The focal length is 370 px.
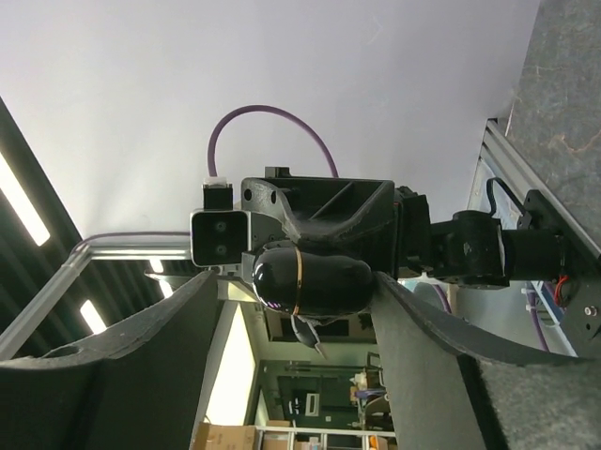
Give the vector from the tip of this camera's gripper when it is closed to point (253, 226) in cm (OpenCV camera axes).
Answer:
(-3.0, -2.0, 10.7)

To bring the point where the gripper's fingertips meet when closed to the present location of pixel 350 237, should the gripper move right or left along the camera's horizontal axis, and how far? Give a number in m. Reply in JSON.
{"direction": "right", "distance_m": 0.023}

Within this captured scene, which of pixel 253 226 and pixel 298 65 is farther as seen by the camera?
pixel 298 65

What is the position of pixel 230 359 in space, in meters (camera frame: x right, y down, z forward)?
(-0.777, 1.525, 4.168)

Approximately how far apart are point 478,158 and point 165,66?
0.602 metres

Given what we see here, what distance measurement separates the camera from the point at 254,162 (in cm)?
75.1

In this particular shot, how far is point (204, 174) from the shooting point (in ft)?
2.542

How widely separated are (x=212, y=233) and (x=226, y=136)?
0.485 m

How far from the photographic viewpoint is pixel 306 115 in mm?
680

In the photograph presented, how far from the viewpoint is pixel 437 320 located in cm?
9.0

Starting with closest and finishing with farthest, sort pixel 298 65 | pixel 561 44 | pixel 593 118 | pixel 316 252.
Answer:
pixel 316 252
pixel 593 118
pixel 561 44
pixel 298 65

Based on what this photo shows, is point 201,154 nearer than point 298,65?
No

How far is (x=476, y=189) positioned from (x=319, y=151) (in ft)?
1.051

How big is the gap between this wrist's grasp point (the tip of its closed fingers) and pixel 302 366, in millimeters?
4779

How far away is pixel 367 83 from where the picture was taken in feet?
2.089

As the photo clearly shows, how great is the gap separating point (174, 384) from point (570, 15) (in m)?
0.549

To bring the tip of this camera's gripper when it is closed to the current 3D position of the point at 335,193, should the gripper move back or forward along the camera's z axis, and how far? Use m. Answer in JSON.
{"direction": "forward", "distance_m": 0.068}

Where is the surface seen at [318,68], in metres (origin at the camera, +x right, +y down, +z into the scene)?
(0.034, -0.270, 0.629)

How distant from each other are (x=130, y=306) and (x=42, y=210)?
1439mm

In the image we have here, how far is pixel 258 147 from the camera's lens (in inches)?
28.69

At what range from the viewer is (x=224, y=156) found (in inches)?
29.38

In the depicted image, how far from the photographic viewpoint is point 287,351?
4.536 metres

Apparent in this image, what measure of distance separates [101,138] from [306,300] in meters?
0.766

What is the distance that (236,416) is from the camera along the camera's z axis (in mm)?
4128

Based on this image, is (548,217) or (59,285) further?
(59,285)

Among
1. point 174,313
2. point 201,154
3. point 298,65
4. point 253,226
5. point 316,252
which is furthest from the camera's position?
point 201,154

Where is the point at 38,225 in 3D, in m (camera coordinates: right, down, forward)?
(-1.707, -0.002, 2.387)
